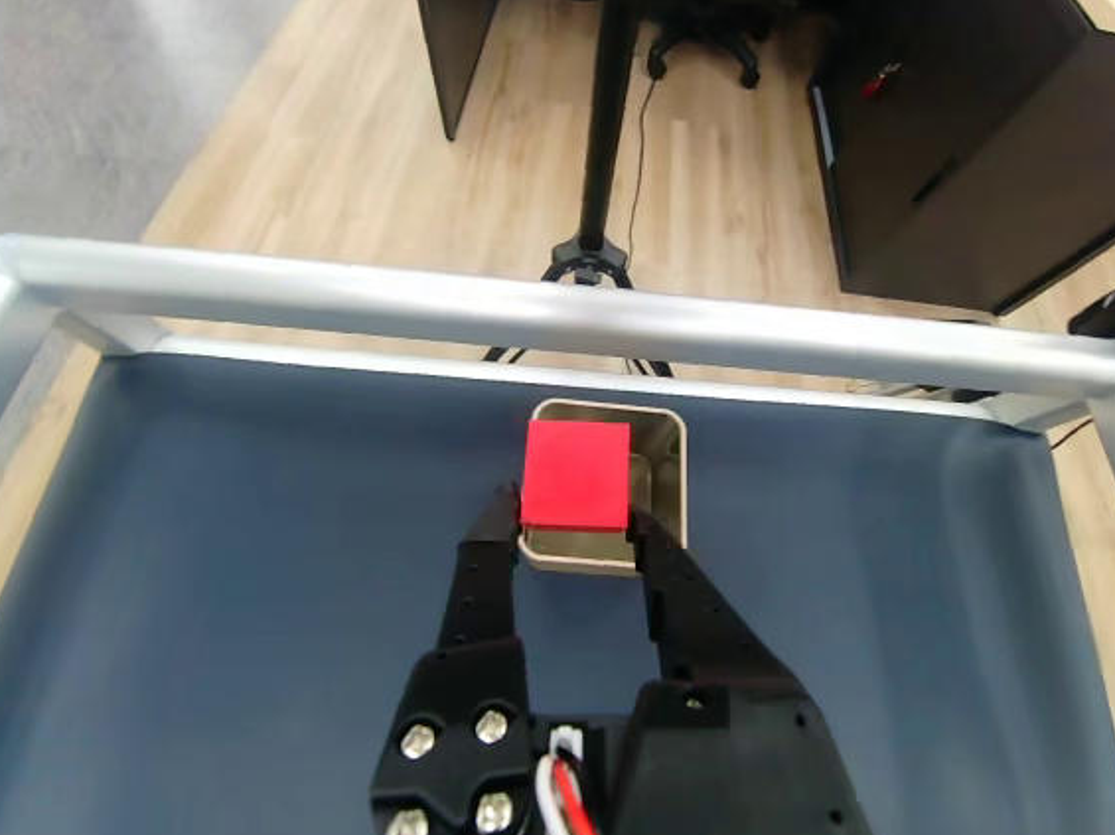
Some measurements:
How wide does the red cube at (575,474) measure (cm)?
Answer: 3 centimetres
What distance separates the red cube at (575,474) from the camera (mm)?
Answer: 150 millimetres
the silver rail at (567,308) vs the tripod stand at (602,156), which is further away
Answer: The tripod stand
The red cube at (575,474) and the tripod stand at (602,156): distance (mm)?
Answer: 372 millimetres
